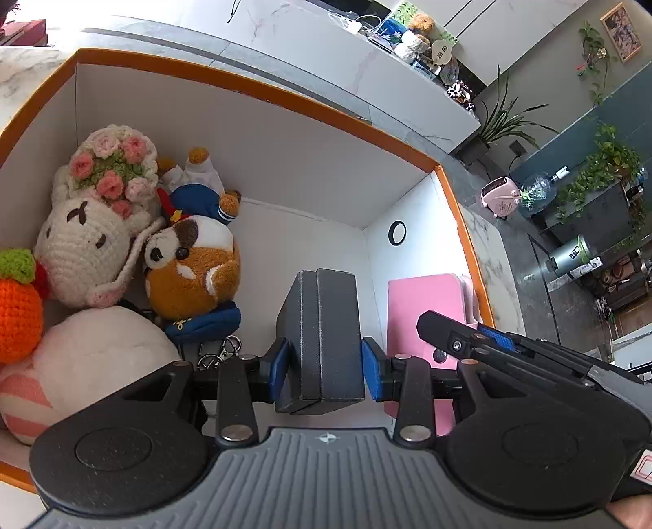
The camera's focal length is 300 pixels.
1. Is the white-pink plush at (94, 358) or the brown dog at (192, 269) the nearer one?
white-pink plush
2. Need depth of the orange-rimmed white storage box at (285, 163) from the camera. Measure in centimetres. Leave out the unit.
22.7
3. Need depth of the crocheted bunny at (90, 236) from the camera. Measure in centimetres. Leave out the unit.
11.9
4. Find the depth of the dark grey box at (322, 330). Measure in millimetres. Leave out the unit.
145
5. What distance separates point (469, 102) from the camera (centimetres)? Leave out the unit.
141.0
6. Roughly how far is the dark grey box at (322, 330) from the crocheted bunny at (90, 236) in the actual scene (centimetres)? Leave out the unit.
12.8
